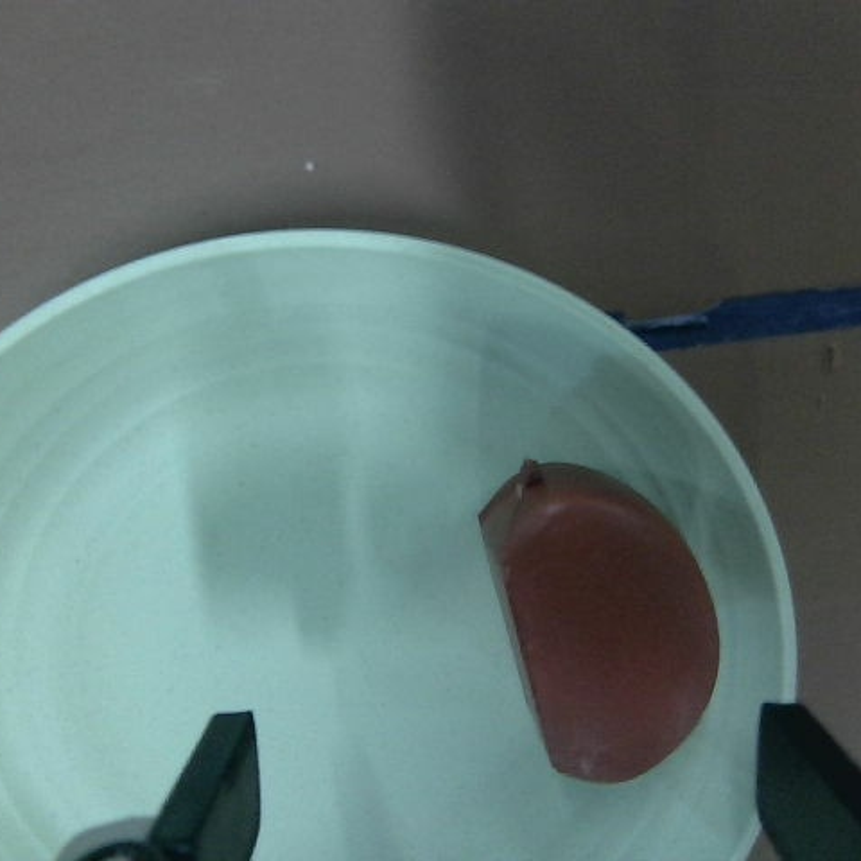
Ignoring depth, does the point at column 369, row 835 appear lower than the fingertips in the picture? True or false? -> True.
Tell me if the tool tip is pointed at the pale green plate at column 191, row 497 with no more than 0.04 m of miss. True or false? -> False.
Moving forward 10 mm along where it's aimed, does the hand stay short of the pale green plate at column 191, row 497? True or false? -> True.
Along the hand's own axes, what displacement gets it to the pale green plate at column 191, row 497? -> Left by 0.067 m, up by 0.041 m and forward by 0.027 m.
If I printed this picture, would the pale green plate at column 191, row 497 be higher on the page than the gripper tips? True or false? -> True.
